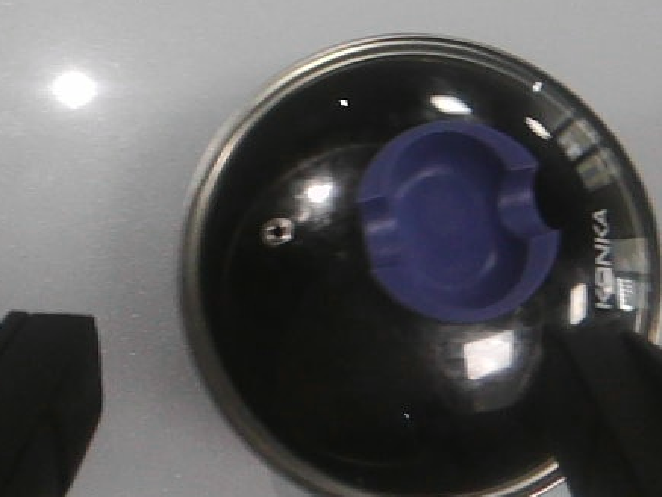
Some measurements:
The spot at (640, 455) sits 8.7 cm from the camera.
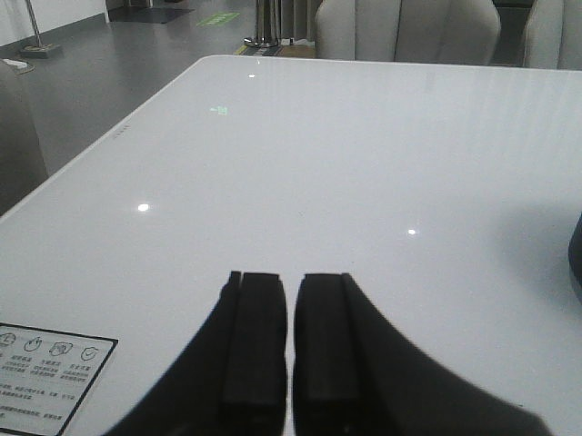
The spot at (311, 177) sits 49.2 cm from the camera.
